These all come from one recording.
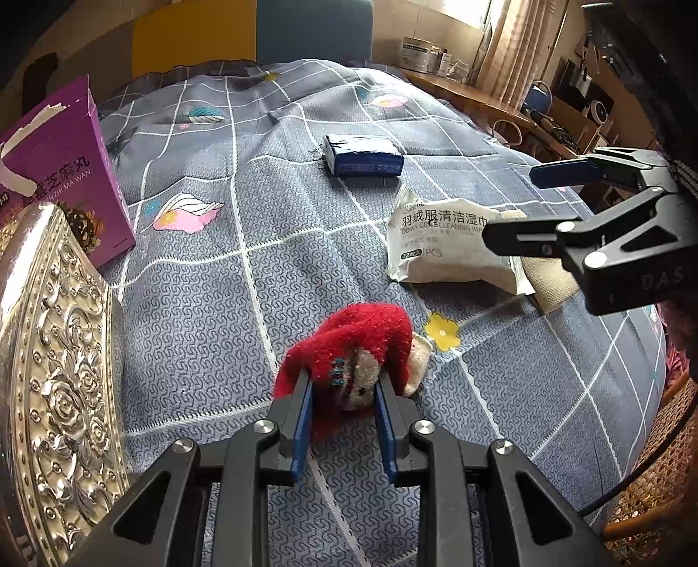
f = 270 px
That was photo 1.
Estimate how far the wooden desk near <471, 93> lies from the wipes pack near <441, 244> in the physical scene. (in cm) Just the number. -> 103
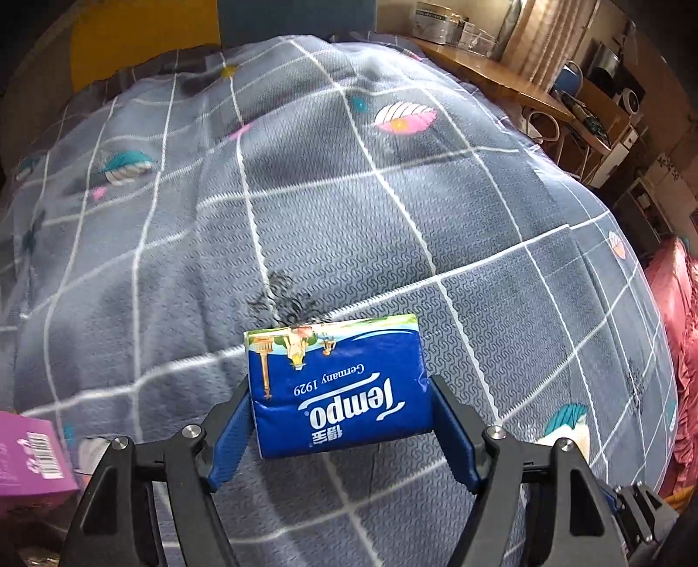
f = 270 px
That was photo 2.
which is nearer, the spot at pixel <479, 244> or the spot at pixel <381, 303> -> spot at pixel <381, 303>
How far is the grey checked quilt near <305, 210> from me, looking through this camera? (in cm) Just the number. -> 18
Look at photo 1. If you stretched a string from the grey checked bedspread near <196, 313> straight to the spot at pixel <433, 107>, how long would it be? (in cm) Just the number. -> 48
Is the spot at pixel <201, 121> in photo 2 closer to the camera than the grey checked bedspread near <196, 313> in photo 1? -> No
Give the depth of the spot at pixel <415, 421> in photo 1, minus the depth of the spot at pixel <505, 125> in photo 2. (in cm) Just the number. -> -34
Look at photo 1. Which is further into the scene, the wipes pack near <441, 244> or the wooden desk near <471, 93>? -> wooden desk
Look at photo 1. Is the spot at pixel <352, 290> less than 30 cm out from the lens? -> Yes
